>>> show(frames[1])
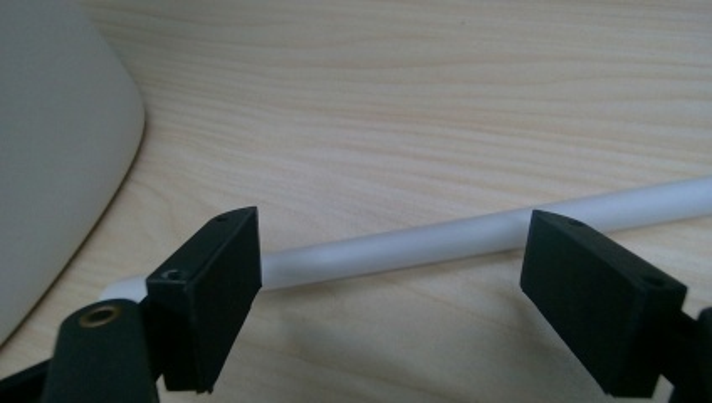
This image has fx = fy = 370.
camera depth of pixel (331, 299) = 4.5 in
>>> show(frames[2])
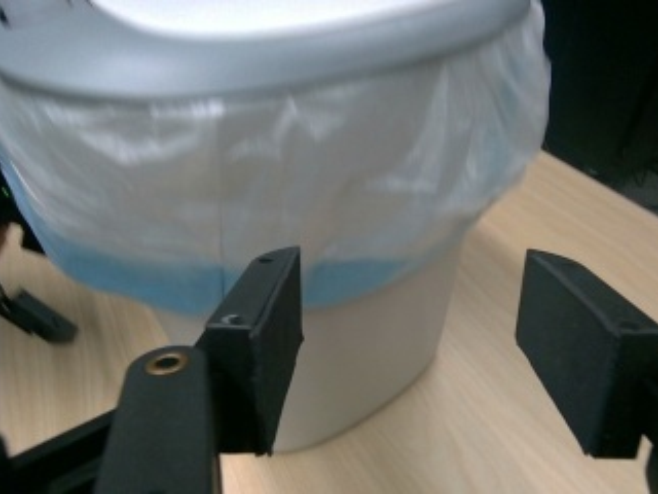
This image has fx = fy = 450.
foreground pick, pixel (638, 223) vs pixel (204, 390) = pixel (204, 390)
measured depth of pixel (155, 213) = 5.4 in
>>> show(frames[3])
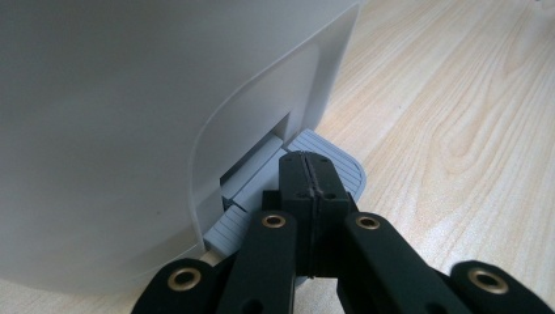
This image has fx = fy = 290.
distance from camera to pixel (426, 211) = 5.1 in
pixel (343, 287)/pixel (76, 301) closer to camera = pixel (343, 287)
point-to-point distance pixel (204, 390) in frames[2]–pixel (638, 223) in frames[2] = 19.5 in
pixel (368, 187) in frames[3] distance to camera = 5.3 in
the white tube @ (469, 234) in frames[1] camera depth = 4.4 in
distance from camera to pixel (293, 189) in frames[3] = 3.1 in
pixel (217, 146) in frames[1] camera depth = 6.1 in
